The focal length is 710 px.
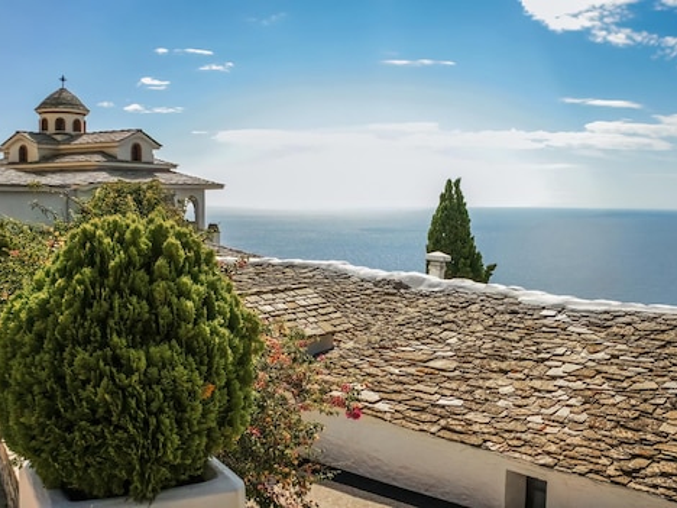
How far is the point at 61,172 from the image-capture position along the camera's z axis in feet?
135

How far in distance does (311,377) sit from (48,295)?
11.9 feet

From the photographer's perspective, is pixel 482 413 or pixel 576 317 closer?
pixel 482 413

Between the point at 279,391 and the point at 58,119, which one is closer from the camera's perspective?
the point at 279,391

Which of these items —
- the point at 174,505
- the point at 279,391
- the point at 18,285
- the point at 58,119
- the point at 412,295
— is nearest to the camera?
the point at 174,505

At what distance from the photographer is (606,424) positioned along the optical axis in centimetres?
1033

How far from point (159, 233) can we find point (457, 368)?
8.72m

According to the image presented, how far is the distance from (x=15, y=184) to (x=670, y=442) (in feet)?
92.1

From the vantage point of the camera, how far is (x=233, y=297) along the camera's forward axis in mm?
5241

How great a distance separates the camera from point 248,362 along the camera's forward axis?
503cm

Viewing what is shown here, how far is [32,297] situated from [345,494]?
7678mm

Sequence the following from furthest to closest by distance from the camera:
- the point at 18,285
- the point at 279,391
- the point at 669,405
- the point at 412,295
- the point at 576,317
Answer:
the point at 412,295 → the point at 576,317 → the point at 669,405 → the point at 18,285 → the point at 279,391

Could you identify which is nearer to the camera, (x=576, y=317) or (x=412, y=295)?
(x=576, y=317)

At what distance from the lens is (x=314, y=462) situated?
12.3m

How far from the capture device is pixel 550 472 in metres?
9.90

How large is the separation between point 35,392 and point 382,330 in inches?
418

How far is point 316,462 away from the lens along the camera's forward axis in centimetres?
1238

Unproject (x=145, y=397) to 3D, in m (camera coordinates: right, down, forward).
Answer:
(-1.16, 0.86, 4.35)

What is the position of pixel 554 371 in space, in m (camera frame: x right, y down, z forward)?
(3.70, 2.01, 11.93)

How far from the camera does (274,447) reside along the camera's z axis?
6364 mm

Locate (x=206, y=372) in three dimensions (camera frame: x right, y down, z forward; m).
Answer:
(-0.85, 0.76, 4.60)

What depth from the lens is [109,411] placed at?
14.4 feet

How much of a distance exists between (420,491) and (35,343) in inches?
331
